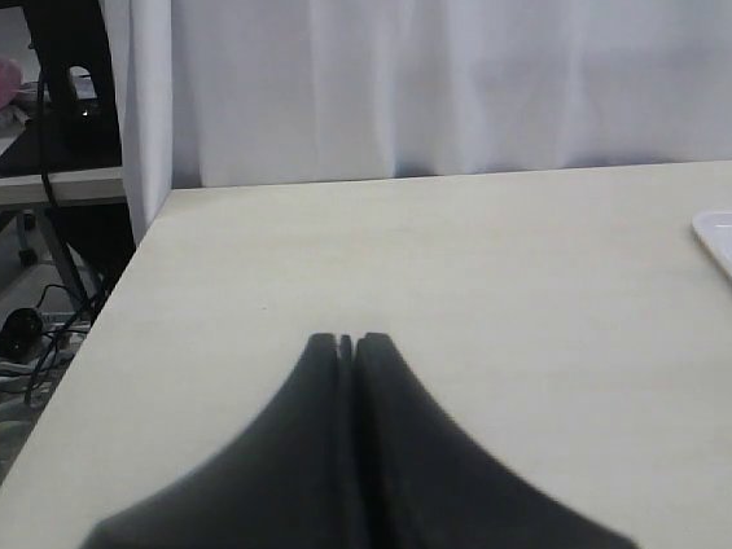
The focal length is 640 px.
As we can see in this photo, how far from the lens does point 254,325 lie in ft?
1.54

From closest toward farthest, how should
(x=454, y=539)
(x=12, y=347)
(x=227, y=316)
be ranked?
(x=454, y=539) → (x=227, y=316) → (x=12, y=347)

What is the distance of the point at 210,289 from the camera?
513 mm

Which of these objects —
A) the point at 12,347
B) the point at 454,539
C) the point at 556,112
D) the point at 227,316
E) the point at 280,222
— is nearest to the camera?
the point at 454,539

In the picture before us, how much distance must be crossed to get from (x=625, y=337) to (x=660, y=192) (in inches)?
9.86

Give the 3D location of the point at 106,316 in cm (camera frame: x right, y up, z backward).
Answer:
(-19.6, -3.2, -48.5)

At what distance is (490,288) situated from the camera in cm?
49.8

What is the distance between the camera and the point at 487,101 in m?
0.65

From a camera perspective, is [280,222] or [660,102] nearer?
[280,222]

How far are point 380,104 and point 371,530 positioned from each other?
1.920ft

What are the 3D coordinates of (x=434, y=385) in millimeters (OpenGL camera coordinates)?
(43, -70, -409)

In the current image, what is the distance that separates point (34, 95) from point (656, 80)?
2.728ft

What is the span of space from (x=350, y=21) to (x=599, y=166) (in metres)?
0.32

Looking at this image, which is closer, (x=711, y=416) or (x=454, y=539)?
(x=454, y=539)

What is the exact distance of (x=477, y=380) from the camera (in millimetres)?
412

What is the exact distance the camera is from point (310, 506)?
2.43 inches

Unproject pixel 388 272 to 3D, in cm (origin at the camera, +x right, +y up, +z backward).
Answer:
(1.8, 0.2, -52.3)

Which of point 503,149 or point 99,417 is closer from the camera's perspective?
point 99,417

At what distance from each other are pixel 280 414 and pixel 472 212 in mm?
541

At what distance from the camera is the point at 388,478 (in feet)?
0.23

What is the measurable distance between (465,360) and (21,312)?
4.094 feet

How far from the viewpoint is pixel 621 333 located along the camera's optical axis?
0.45 m

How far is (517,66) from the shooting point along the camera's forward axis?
0.63 meters
